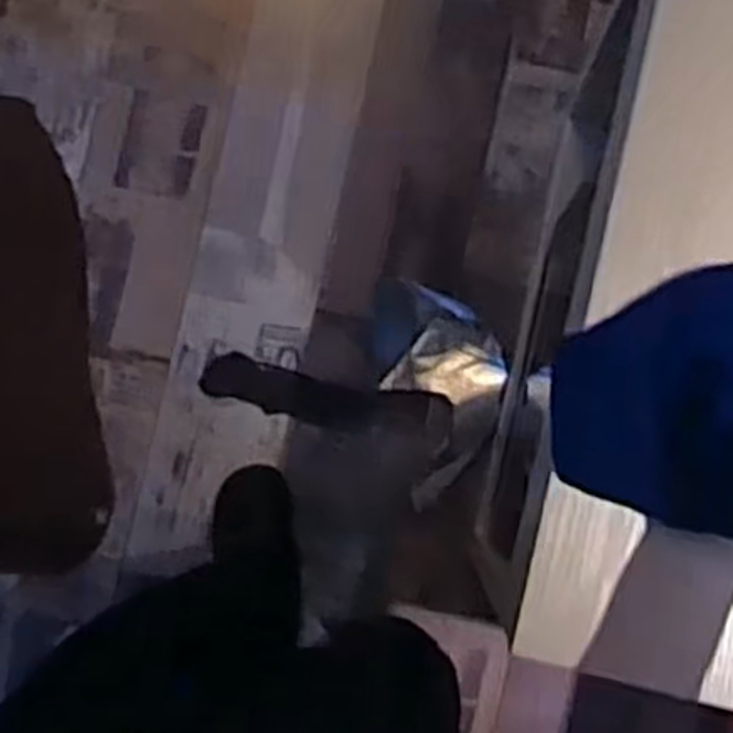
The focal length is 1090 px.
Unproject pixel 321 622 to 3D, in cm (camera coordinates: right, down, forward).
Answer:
(-5.6, 31.3, 132.0)

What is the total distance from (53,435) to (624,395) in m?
0.866

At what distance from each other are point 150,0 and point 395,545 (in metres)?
0.763

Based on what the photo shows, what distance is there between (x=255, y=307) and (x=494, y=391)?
31.7cm

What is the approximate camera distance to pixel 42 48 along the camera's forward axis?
1392 millimetres

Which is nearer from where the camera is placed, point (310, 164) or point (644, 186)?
point (644, 186)

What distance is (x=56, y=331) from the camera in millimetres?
1350

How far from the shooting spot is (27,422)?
4.442 feet

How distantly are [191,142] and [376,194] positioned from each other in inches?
9.79

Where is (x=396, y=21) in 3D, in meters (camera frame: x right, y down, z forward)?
(0.038, -0.441, 1.410)

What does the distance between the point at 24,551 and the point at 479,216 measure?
71.2cm

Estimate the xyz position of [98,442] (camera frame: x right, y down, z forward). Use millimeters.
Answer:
(-338, 96, 1363)

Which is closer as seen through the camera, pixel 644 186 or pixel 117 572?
pixel 644 186

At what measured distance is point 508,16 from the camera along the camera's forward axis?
1.400 m

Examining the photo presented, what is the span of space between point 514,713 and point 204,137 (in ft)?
2.682

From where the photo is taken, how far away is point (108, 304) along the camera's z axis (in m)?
1.380

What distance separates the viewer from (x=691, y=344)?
2.266ft

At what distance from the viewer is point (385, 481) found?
4.444 feet

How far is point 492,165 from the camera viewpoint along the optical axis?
1382mm

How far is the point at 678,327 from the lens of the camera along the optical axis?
2.281 ft

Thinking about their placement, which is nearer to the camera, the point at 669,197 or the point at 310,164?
the point at 669,197
